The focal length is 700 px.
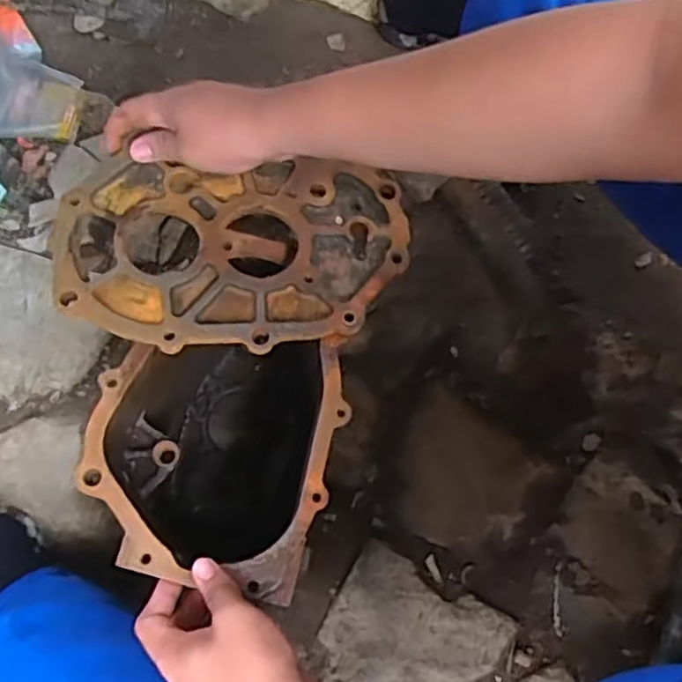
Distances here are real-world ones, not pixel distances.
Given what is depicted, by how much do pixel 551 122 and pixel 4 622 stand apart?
57.1cm

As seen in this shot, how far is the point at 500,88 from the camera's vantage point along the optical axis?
404 mm

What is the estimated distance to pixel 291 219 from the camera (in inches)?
22.74

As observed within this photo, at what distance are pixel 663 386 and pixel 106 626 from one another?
2.052 ft

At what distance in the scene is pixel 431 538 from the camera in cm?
74.8

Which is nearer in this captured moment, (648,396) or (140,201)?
(140,201)

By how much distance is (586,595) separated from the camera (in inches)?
29.28

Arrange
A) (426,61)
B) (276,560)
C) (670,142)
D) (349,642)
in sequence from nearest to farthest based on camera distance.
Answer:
(670,142)
(426,61)
(276,560)
(349,642)

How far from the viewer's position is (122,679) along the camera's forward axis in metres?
0.52

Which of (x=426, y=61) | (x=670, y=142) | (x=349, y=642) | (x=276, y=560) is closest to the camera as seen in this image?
(x=670, y=142)

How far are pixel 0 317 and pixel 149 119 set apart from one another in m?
0.40

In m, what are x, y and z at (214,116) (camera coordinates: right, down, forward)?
(-0.091, -0.162, 0.505)

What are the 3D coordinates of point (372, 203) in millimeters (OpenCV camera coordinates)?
(27, -119, 602)

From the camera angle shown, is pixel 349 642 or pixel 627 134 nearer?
pixel 627 134

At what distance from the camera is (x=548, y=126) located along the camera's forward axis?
397 mm

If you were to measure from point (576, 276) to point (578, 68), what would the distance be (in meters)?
0.48

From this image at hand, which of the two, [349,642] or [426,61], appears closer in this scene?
[426,61]

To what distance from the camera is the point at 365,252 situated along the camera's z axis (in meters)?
0.58

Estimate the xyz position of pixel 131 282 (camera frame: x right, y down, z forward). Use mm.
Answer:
(-162, -45, 543)

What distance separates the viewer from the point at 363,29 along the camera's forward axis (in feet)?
2.96

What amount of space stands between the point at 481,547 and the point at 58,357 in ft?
1.70

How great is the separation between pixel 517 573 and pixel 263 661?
392 mm

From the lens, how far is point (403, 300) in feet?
2.68
